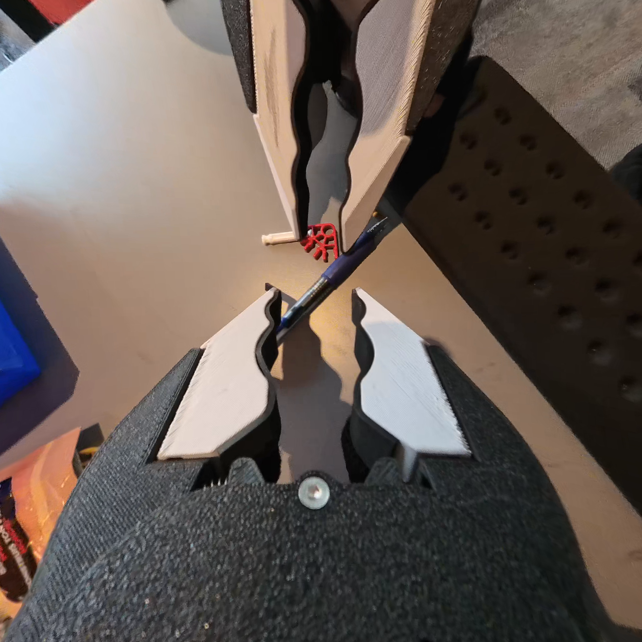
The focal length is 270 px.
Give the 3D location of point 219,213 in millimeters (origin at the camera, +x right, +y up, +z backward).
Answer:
(-70, 74, -186)

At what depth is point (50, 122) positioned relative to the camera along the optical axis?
206mm

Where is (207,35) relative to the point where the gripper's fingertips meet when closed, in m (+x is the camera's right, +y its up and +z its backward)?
(-0.084, 0.195, -0.047)

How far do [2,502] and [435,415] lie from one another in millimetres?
253

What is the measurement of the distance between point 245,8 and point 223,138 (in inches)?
3.78

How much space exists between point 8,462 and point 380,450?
264mm

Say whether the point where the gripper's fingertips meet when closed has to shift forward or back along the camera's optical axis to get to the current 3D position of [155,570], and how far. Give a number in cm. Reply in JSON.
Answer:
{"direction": "back", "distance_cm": 11.0}

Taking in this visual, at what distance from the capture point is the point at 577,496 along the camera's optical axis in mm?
149

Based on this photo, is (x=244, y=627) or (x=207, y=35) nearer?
(x=244, y=627)

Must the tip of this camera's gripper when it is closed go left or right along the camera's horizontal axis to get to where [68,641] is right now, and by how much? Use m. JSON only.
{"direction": "left", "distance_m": 0.034}

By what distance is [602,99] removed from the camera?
86.4 cm

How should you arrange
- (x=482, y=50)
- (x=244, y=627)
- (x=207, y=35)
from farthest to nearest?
(x=482, y=50) > (x=207, y=35) > (x=244, y=627)

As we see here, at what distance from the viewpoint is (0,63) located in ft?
3.718

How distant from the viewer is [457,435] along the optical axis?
66 millimetres

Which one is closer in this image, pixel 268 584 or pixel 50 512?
pixel 268 584

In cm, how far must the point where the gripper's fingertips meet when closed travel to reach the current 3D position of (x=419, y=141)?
10.6

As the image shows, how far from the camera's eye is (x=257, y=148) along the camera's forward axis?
18.7 cm

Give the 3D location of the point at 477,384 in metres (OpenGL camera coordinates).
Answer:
(0.093, -0.037, -0.160)

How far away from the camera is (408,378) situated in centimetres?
8.2

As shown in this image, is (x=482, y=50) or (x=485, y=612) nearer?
(x=485, y=612)

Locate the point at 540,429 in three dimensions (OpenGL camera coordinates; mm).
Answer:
(126, -62, -154)

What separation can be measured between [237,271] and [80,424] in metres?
0.148

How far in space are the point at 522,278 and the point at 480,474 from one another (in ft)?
0.410

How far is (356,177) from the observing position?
0.124 metres

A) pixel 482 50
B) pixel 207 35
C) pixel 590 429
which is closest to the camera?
pixel 590 429

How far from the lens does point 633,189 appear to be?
0.250 metres
